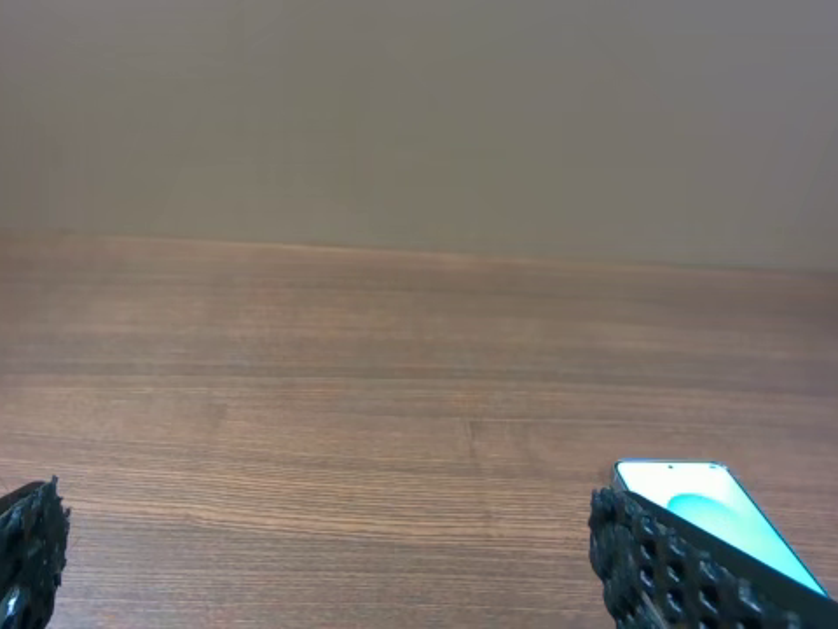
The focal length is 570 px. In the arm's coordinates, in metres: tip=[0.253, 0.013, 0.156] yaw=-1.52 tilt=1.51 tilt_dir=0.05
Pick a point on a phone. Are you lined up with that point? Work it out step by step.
Phone: at (693, 488)
Where the gripper would land if lowered straight down: below the image
Offset right in the image ≈ 0.212 m
Offset up in the image ≈ 0.167 m
Image right, in the arm's axes = (cos(yaw), sin(yaw)) = (cos(-1.52), sin(-1.52)) = (0.051, -0.999)
Image up, in the arm's axes = (-sin(yaw), cos(yaw)) = (0.999, 0.051)
Move = offset right × image right + offset up × image up = 0.212 × (0.051, -0.999) + 0.167 × (0.999, 0.051) = (0.178, -0.203) m
New position = tip + move = (0.253, 0.013) + (0.178, -0.203) = (0.431, -0.190) m
Length of the move = √(0.178² + (-0.203)²) = 0.270 m
Lined up (within 0.02 m)? 0.270 ≥ 0.02, so no
